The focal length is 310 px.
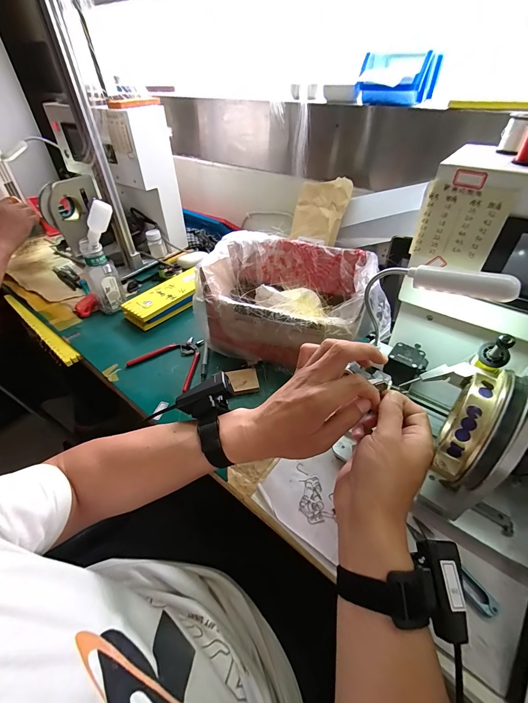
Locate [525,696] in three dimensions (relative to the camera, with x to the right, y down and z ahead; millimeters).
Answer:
(226, 298, 269)

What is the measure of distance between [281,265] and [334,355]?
32.5cm

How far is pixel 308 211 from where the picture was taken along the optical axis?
743 mm

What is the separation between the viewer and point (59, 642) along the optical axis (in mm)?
219

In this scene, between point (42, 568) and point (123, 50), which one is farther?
point (123, 50)

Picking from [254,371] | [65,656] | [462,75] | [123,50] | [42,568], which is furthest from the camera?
[123,50]

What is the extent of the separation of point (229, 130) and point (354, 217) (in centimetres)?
44.3

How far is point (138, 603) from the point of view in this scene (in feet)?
1.08

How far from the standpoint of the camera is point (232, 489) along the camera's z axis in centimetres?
41.5

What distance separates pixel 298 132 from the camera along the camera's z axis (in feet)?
1.91

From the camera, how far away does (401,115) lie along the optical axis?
0.85 m

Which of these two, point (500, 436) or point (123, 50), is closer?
point (500, 436)

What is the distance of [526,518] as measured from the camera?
36.3 centimetres

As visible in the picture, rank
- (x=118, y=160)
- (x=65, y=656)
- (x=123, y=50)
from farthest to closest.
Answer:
1. (x=123, y=50)
2. (x=118, y=160)
3. (x=65, y=656)

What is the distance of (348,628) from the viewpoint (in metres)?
0.26

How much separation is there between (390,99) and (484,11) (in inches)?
17.33

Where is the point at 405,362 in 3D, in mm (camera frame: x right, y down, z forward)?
(194, 15, 430)

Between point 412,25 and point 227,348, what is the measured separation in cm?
93.7

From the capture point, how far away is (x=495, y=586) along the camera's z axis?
328mm

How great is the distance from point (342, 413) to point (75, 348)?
0.53 m

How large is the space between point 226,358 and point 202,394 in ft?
0.66

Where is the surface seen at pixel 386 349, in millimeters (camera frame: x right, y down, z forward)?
(183, -2, 467)

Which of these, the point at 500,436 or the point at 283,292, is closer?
the point at 500,436
